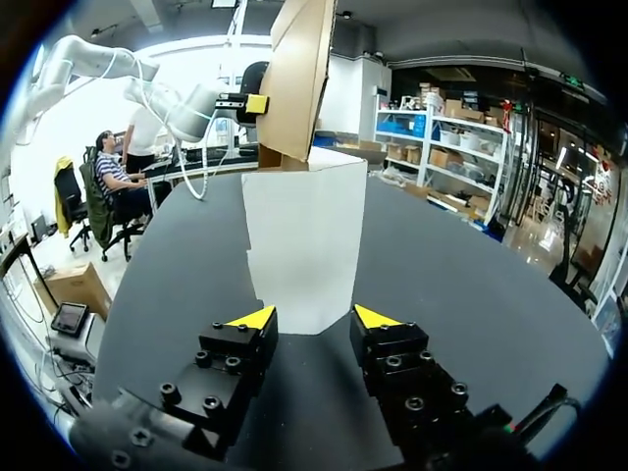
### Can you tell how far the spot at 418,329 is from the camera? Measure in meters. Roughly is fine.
0.08

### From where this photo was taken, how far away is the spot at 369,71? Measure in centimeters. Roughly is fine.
282

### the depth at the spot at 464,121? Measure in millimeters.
1716

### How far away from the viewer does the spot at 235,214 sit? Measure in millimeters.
375

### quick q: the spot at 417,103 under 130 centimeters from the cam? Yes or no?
no

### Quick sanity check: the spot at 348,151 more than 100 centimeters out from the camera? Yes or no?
yes

